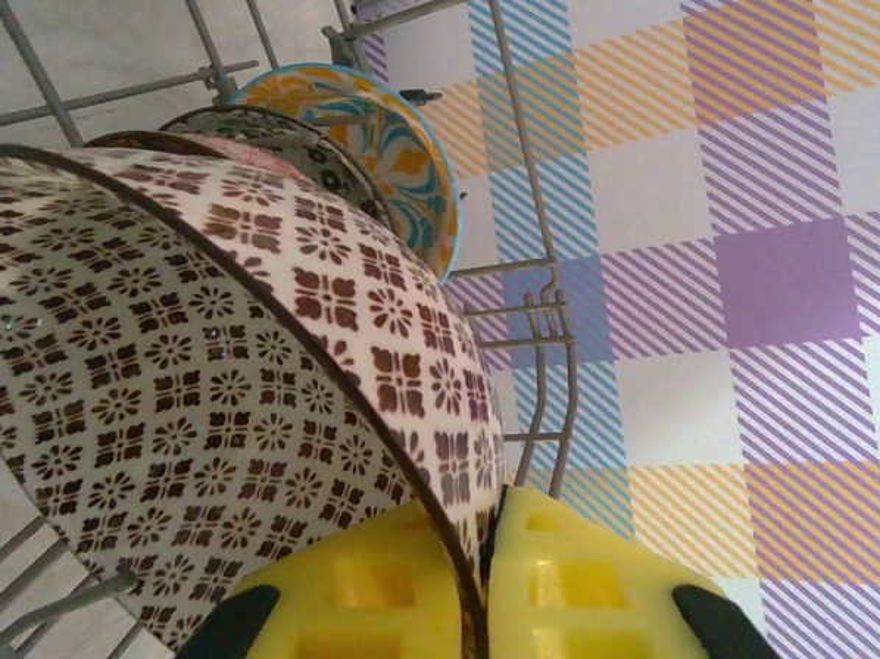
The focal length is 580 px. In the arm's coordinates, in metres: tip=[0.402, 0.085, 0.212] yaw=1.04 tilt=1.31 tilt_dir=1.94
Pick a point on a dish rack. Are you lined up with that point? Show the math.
Dish rack: pixel (348, 44)
Where the gripper would land if lowered straight down: (77, 534)
Gap right in the picture ≈ 0.089 m
Gap up in the picture ≈ 0.242 m
Picture right, in the arm's axes = (cos(yaw), sin(yaw)) = (cos(1.04), sin(1.04)) = (0.506, 0.862)
Picture up, in the arm's axes = (-sin(yaw), cos(yaw)) = (-0.862, 0.506)
Move = gap right × picture right + gap up × picture up = 0.089 × (0.506, 0.862) + 0.242 × (-0.862, 0.506) = (-0.164, 0.199) m
Goal = tip + move = (0.402, 0.085) + (-0.164, 0.199) = (0.238, 0.284) m
Distance to move = √((-0.164)² + 0.199²) = 0.258 m
Lined up (within 0.02 m)? 0.258 ≥ 0.02, so no
